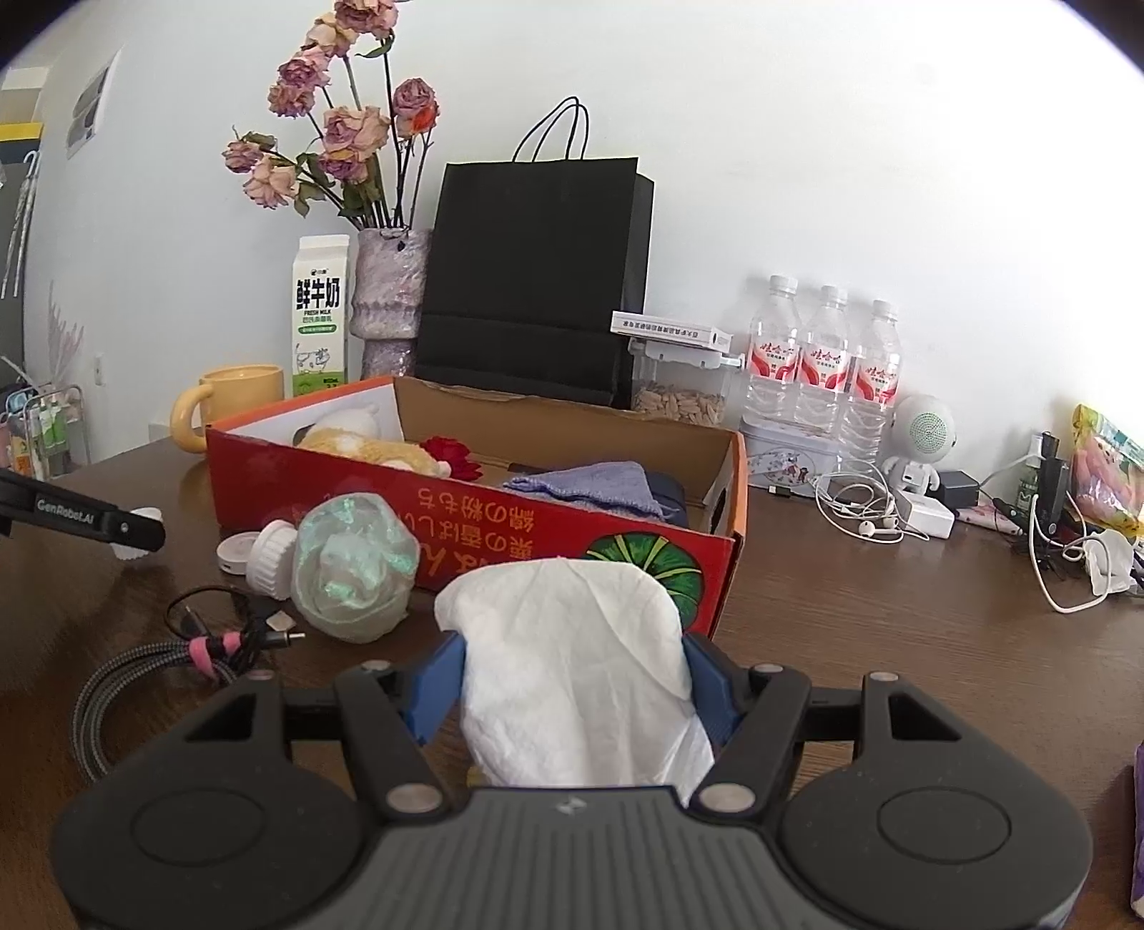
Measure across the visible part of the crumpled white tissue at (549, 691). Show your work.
Physical size ≈ 5.8 cm
Edge pixels: (461, 713), (685, 659)
Size in the image = √((685 − 461)² + (713 − 659)²) = 230 px
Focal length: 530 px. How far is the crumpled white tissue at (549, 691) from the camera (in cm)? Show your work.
Distance from the camera = focal length × physical size ÷ size in the image = 530 × 5.8 ÷ 230 = 13.4 cm
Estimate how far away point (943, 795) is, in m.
0.05
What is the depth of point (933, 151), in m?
0.43
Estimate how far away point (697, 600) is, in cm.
22.5
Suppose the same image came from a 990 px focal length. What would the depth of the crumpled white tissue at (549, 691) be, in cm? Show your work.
Distance from the camera = focal length × physical size ÷ size in the image = 990 × 5.8 ÷ 230 = 25.0 cm
